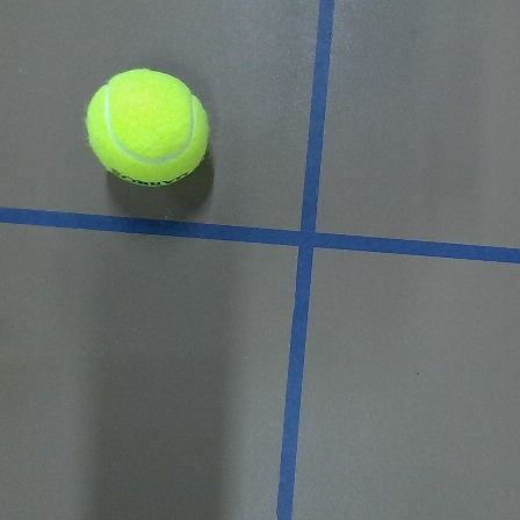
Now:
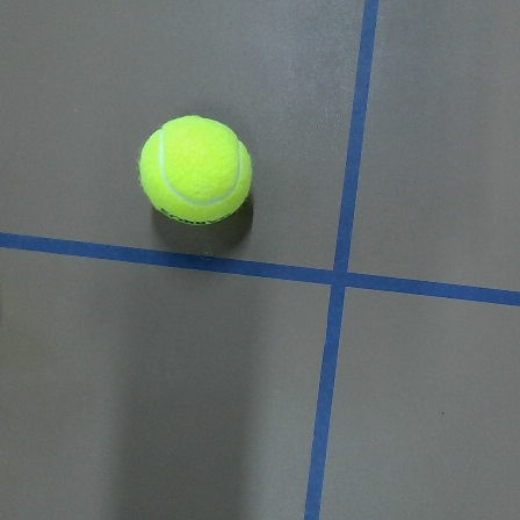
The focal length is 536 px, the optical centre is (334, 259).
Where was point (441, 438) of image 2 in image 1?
[417, 399]
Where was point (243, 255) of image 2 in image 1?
[204, 219]
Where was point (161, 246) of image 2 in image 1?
[118, 212]
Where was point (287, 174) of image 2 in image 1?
[248, 132]
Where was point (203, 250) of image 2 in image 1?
[163, 214]
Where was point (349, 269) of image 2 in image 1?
[318, 229]
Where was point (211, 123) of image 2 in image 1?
[161, 76]
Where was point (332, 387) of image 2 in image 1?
[303, 351]
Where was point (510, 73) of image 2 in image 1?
[480, 18]
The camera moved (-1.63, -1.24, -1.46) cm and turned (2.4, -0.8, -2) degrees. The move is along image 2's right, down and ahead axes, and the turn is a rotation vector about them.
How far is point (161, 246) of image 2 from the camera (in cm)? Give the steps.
Match in image 1: (118, 212)
Lens distortion: small
With the camera's turn undone = (118, 212) rotated by (-2.4, 0.8, 2) degrees = (129, 227)
Shift in x = 129 - 161 = -32 px
Pixels from centre = 129 - 334 = -205 px
Depth = (focal length * move right - pixels from centre * move ahead) / shift = (536 * (-1.63) - (-205) * (-1.46)) / (-32) = (-873.68 - 299.3) / (-32) = -1172.98 / (-32) = 36.7 cm
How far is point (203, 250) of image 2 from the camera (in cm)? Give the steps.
Match in image 1: (163, 214)
Lens distortion: small
With the camera's turn undone = (163, 214) rotated by (-2.4, 0.8, 2) degrees = (173, 231)
Shift in x = 173 - 203 = -30 px
Pixels from centre = 173 - 334 = -161 px
Depth = (focal length * move right - pixels from centre * move ahead) / shift = (536 * (-1.63) - (-161) * (-1.46)) / (-30) = (-873.68 - 235.06) / (-30) = -1108.74 / (-30) = 37.0 cm
